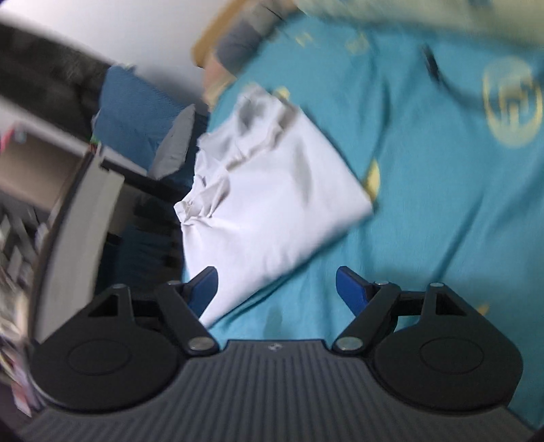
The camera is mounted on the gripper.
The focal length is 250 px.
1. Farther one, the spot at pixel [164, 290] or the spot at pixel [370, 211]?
the spot at pixel [370, 211]
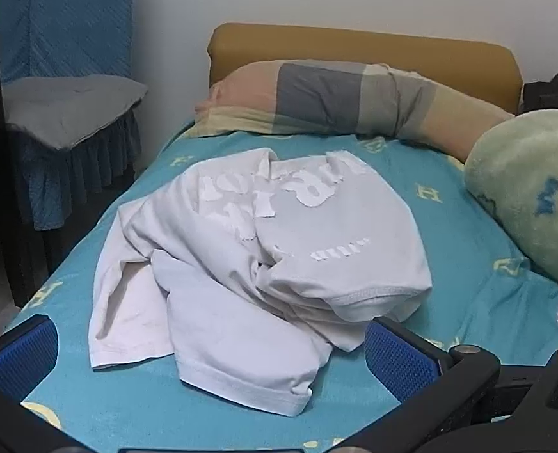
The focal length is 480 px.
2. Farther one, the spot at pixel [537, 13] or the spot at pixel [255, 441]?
the spot at pixel [537, 13]
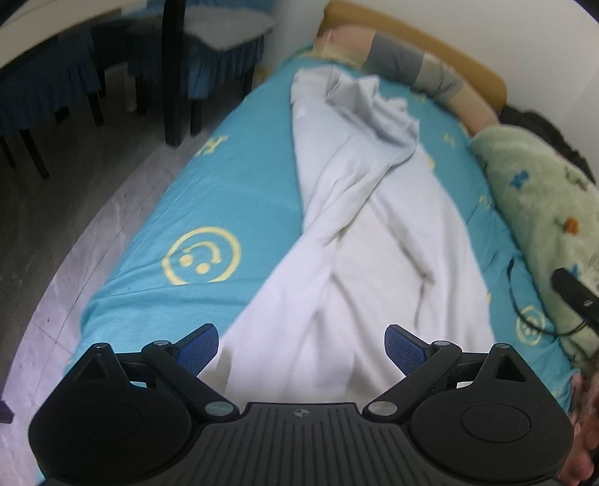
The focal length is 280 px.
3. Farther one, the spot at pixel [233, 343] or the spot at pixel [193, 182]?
the spot at pixel [193, 182]
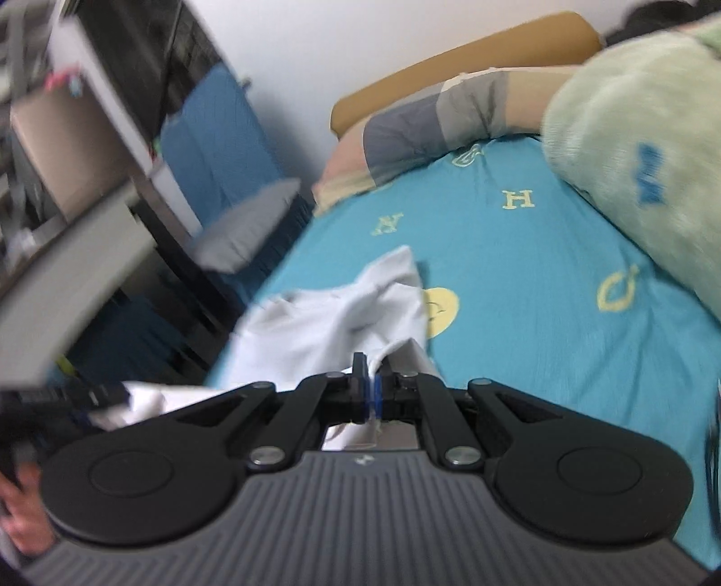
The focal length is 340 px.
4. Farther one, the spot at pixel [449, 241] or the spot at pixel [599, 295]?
the spot at pixel [449, 241]
